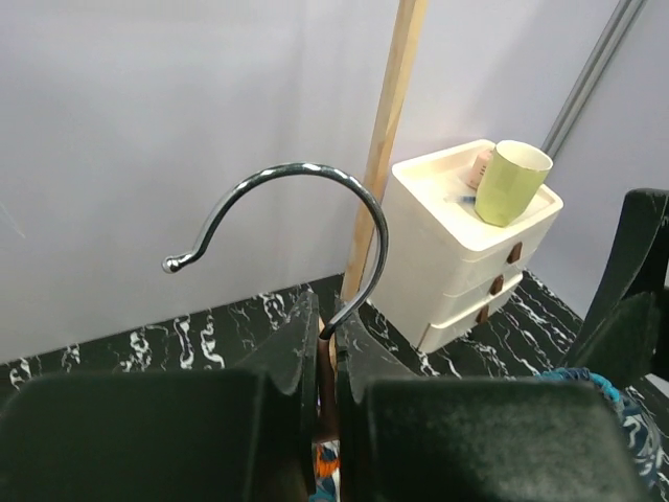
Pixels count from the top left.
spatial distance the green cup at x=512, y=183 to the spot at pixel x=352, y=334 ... 0.546m
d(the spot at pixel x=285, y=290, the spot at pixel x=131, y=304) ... 0.277m
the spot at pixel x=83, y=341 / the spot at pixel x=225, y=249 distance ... 0.278m
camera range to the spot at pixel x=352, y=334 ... 0.111m
